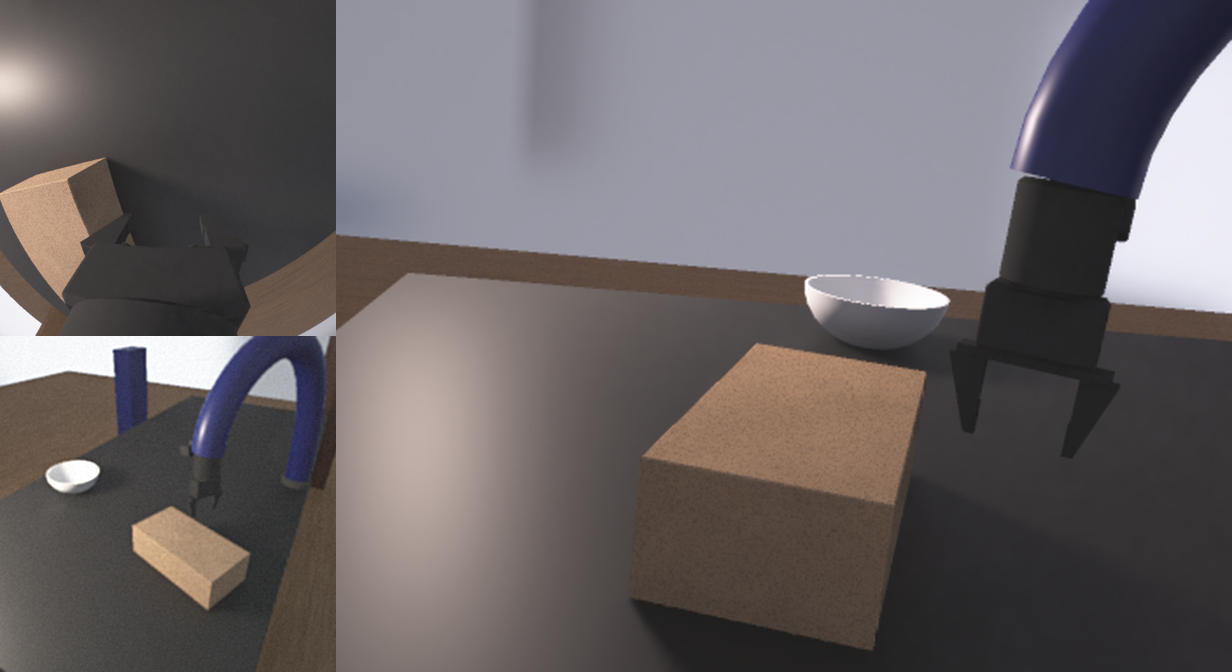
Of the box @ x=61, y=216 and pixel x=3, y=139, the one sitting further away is pixel x=3, y=139.
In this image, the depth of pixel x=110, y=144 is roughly 17.3 centimetres.
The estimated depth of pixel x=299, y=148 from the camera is 15.6 centimetres.
